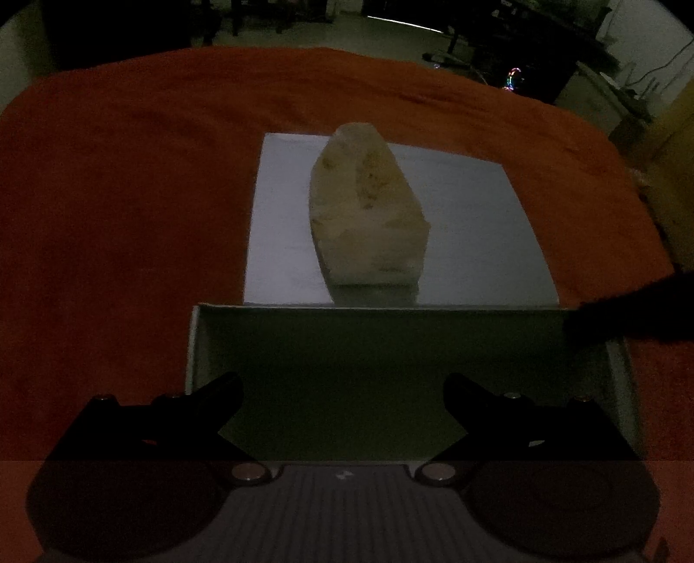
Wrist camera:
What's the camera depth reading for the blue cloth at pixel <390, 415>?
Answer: No blue cloth visible.
Give the depth of the open grey-white box at pixel <382, 368> relative to the camera.
Answer: 26.5 centimetres.
Find the real distance, not the image one, between the spot at <341, 176> and the orange cloth at pixel <130, 195>.
Answer: 28.6 centimetres.
